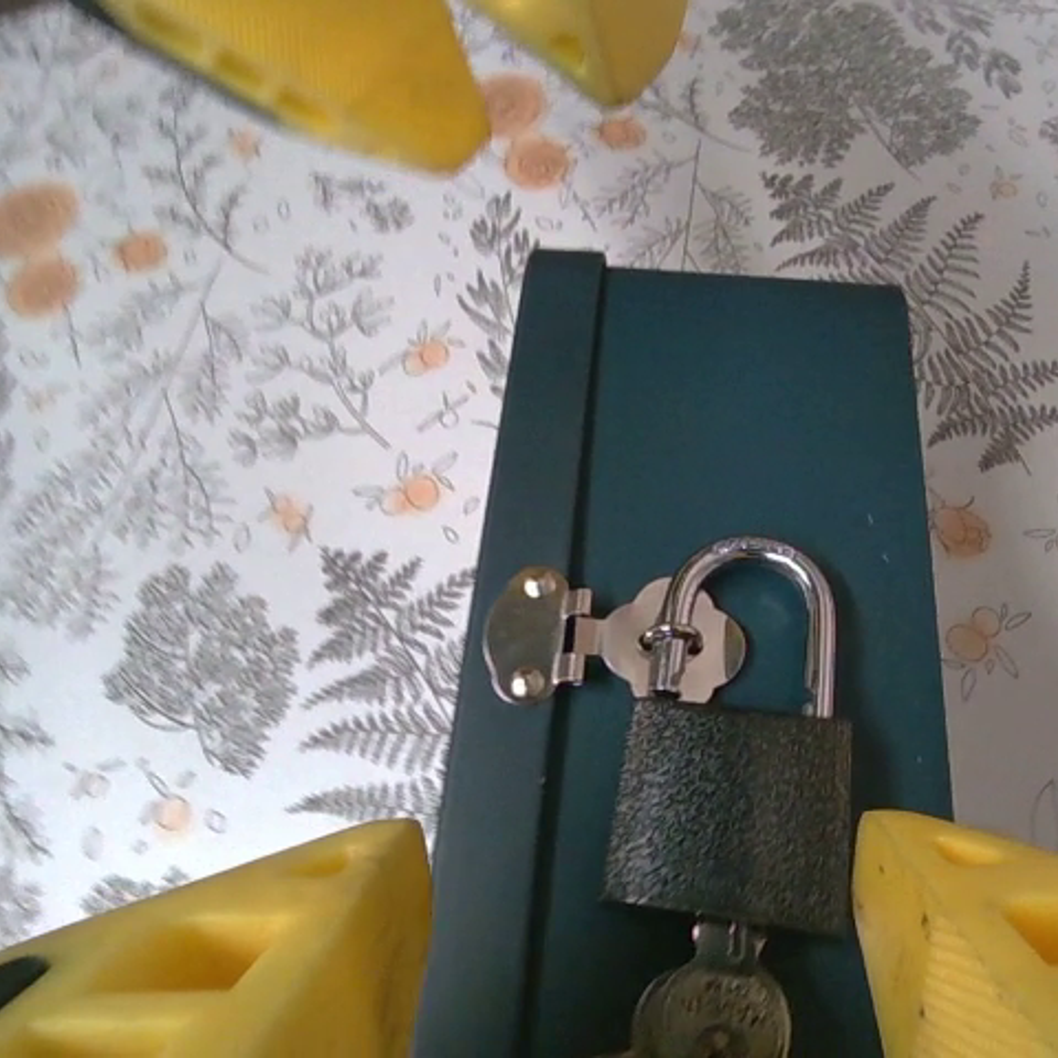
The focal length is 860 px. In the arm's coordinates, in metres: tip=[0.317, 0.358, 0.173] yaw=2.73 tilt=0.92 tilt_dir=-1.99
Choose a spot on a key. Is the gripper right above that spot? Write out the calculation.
Key: at (717, 1019)
Spot straight below the gripper: (641, 875)
Gap right in the picture ≈ 0.009 m
Gap up in the picture ≈ -0.016 m
Picture right, in the arm's axes = (cos(yaw), sin(yaw)) = (cos(2.73), sin(2.73)) = (-0.916, 0.400)
Picture up, in the arm's axes = (-sin(yaw), cos(yaw)) = (-0.400, -0.916)
Move = gap right × picture right + gap up × picture up = 0.009 × (-0.916, 0.400) + (-0.016) × (-0.400, -0.916) = (-0.002, 0.018) m
Goal = tip + move = (0.317, 0.358) + (-0.002, 0.018) = (0.315, 0.376) m
Distance to move = √((-0.002)² + 0.018²) = 0.018 m
Lined up (within 0.02 m)? 0.018 < 0.02, so yes
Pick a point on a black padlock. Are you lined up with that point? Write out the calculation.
Black padlock: at (730, 805)
Spot straight below the gripper: (641, 875)
Gap right in the picture ≈ 0.013 m
Gap up in the picture ≈ 0.009 m
Picture right, in the arm's axes = (cos(yaw), sin(yaw)) = (cos(2.73), sin(2.73)) = (-0.916, 0.400)
Picture up, in the arm's axes = (-sin(yaw), cos(yaw)) = (-0.400, -0.916)
Move = gap right × picture right + gap up × picture up = 0.013 × (-0.916, 0.400) + 0.009 × (-0.400, -0.916) = (-0.016, -0.003) m
Goal = tip + move = (0.317, 0.358) + (-0.016, -0.003) = (0.301, 0.355) m
Distance to move = √((-0.016)² + (-0.003)²) = 0.016 m
Lined up (within 0.02 m)? 0.016 < 0.02, so yes
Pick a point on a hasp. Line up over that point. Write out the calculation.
Hasp: at (560, 631)
Spot straight below the gripper: (641, 875)
Gap right in the picture ≈ -0.012 m
Gap up in the picture ≈ 0.036 m
Picture right, in the arm's axes = (cos(yaw), sin(yaw)) = (cos(2.73), sin(2.73)) = (-0.916, 0.400)
Picture up, in the arm's axes = (-sin(yaw), cos(yaw)) = (-0.400, -0.916)
Move = gap right × picture right + gap up × picture up = -0.012 × (-0.916, 0.400) + 0.036 × (-0.400, -0.916) = (-0.003, -0.038) m
Goal = tip + move = (0.317, 0.358) + (-0.003, -0.038) = (0.314, 0.320) m
Distance to move = √((-0.003)² + (-0.038)²) = 0.038 m
Already lined up (within 0.02 m)? 0.038 ≥ 0.02, so no
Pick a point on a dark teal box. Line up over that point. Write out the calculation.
Dark teal box: at (695, 419)
Spot straight below the gripper: (641, 875)
Gap right in the picture ≈ 0.012 m
Gap up in the picture ≈ 0.078 m
Picture right, in the arm's axes = (cos(yaw), sin(yaw)) = (cos(2.73), sin(2.73)) = (-0.916, 0.400)
Picture up, in the arm's axes = (-sin(yaw), cos(yaw)) = (-0.400, -0.916)
Move = gap right × picture right + gap up × picture up = 0.012 × (-0.916, 0.400) + 0.078 × (-0.400, -0.916) = (-0.042, -0.067) m
Goal = tip + move = (0.317, 0.358) + (-0.042, -0.067) = (0.275, 0.291) m
Distance to move = √((-0.042)² + (-0.067)²) = 0.079 m
Already lined up (within 0.02 m)? 0.079 ≥ 0.02, so no
